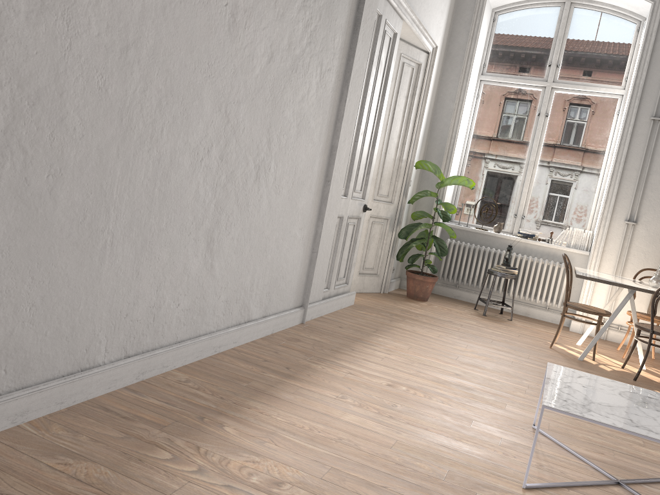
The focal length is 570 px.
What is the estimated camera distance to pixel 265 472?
2.26m

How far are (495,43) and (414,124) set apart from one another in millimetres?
1876

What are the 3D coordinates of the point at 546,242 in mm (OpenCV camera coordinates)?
(2702, -130, 7120)

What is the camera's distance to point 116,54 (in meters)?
2.34

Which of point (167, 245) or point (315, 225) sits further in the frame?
point (315, 225)

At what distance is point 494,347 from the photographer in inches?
202

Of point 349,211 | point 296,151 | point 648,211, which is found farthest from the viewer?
point 648,211

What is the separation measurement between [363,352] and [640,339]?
2.58 metres

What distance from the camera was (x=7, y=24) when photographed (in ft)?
6.20

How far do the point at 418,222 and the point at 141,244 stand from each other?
14.8 feet

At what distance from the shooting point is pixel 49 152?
7.04 ft

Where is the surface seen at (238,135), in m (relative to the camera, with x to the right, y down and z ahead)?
(-0.52, -0.68, 3.29)

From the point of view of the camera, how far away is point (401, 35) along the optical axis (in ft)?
19.8

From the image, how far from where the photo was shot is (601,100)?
6934 millimetres

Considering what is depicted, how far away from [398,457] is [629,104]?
215 inches

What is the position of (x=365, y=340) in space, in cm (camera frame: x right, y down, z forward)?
(28, 70, 452)

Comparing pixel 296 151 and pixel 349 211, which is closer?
pixel 296 151

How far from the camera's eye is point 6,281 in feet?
6.89

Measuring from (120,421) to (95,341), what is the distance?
39 cm

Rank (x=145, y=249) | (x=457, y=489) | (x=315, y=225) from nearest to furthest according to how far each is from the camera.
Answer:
(x=457, y=489)
(x=145, y=249)
(x=315, y=225)

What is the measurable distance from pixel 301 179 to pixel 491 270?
3.35m

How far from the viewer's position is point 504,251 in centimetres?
707
